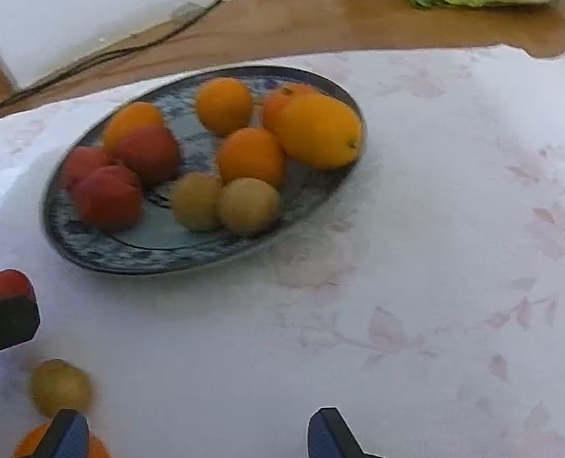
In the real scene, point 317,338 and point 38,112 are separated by 37.6 centimetres, point to point.
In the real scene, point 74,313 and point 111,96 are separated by 25.2 centimetres, point to point.
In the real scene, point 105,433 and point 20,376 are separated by 5.7 centimetres, point to point.
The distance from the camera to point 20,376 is 16.1 centimetres.
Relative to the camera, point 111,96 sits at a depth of 36.6 centimetres.
